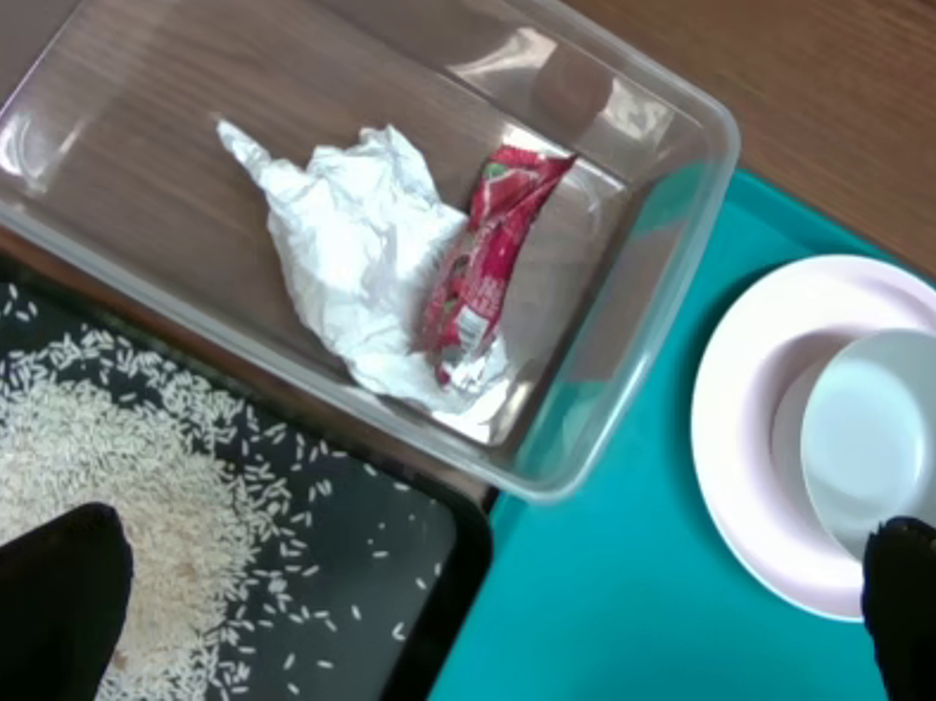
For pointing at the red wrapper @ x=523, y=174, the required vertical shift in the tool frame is down.
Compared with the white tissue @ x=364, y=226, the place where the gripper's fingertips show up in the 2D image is lower.
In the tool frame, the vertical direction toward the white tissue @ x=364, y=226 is down.
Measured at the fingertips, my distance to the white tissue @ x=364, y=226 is 264mm.
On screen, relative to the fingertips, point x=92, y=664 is lower.
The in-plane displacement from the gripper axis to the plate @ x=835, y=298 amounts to 181mm to the right and 124mm down.
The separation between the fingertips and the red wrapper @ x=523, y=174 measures 309mm.
